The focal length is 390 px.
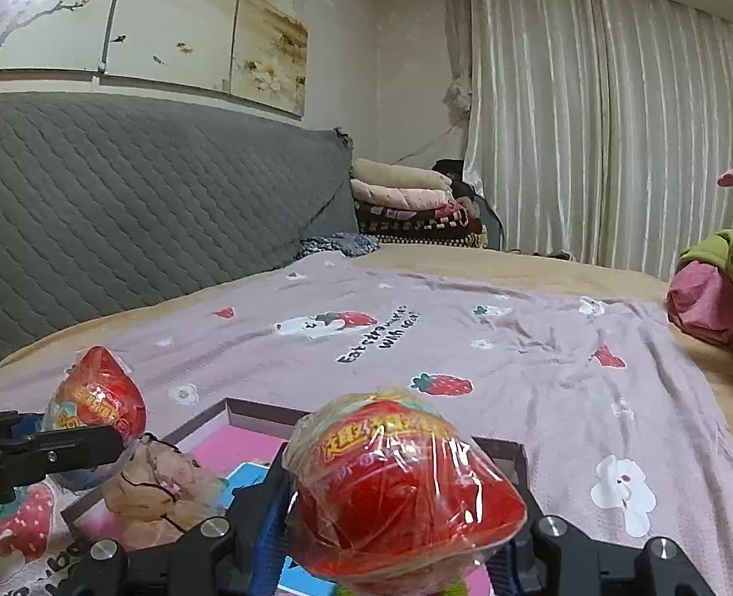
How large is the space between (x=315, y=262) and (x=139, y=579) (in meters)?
1.065

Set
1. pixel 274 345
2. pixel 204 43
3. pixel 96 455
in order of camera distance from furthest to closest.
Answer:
1. pixel 204 43
2. pixel 274 345
3. pixel 96 455

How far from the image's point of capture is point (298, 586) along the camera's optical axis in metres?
0.187

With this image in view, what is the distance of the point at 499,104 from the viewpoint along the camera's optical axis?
7.849 ft

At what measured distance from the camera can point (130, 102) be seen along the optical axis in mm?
828

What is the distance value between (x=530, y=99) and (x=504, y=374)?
2.554m

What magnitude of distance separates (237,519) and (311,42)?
2.327 meters

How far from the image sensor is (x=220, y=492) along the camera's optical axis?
23.4 cm

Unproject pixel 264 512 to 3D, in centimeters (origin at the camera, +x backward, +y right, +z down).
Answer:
(-8.0, -2.5, 4.9)

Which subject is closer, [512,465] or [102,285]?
[512,465]

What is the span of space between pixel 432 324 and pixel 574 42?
106.50 inches

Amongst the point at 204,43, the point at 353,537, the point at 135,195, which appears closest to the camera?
the point at 353,537

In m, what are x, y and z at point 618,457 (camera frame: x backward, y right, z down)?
(-0.297, 0.244, 0.147)

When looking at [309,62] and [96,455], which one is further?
[309,62]

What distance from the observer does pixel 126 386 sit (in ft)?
0.566

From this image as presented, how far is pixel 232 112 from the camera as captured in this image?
1.276m

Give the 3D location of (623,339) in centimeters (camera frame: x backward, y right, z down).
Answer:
(-57.7, 44.9, 5.9)

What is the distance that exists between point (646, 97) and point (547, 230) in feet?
4.307

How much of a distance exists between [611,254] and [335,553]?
283.8 cm

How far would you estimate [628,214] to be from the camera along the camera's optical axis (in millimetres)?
2206

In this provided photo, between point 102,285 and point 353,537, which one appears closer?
point 353,537

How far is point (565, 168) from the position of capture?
7.621 feet

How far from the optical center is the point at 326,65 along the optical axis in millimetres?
2039
